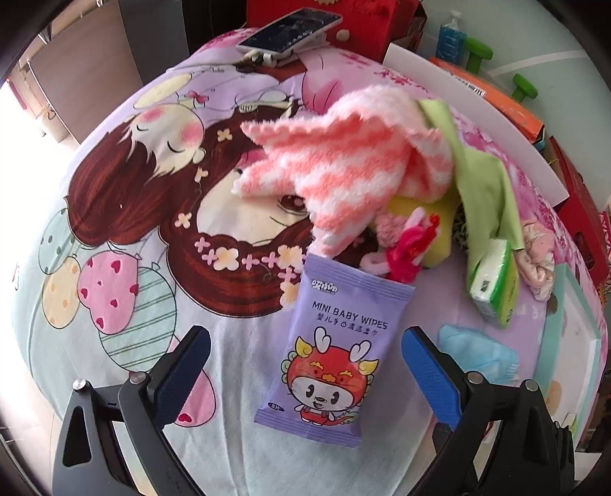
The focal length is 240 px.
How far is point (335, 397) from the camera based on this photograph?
10.3 centimetres

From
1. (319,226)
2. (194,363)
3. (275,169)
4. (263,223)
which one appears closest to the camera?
(194,363)

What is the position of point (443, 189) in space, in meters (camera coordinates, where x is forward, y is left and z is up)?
(0.118, -0.080, 0.035)

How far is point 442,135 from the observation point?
0.288 ft

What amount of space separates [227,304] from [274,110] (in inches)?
6.65

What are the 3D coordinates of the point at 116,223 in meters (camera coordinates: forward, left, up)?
(0.138, 0.145, 0.022)

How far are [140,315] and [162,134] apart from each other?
149 mm

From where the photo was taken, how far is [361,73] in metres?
0.24

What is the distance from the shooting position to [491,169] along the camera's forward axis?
131mm

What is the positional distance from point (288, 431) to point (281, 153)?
160 millimetres

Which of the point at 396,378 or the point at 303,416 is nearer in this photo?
the point at 303,416

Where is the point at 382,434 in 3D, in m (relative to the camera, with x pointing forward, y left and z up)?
(0.111, -0.051, -0.121)

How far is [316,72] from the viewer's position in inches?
8.89

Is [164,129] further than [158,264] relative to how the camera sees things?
Yes

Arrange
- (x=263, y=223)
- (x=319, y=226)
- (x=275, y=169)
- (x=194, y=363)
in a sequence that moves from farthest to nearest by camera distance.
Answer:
(x=263, y=223)
(x=275, y=169)
(x=319, y=226)
(x=194, y=363)

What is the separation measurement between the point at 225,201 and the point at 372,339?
127mm

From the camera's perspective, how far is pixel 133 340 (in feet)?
0.38

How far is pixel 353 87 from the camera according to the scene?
0.727 ft

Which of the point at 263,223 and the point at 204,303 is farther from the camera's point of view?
the point at 263,223

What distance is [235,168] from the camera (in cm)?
16.3

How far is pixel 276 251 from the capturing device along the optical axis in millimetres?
147

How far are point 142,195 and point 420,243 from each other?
0.628ft

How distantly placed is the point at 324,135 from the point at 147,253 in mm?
134
